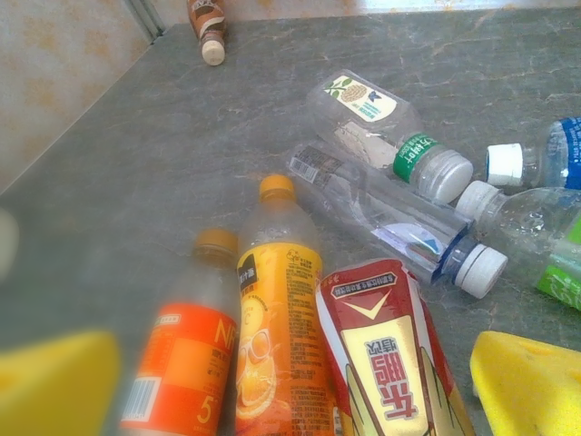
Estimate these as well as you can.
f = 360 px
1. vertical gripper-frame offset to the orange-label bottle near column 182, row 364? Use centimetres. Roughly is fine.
11 cm down
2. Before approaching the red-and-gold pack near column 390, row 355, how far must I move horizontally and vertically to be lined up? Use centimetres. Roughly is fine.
5 cm to the right and 7 cm down
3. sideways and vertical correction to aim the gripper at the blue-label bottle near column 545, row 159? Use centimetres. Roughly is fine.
17 cm to the right and 0 cm up
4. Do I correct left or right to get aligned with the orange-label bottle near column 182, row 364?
left
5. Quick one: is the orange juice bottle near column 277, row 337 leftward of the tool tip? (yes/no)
yes
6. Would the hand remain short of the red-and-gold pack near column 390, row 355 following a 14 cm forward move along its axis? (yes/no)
no
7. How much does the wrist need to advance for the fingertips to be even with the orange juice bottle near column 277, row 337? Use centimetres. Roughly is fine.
9 cm
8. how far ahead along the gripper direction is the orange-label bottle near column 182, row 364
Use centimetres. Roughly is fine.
9 cm
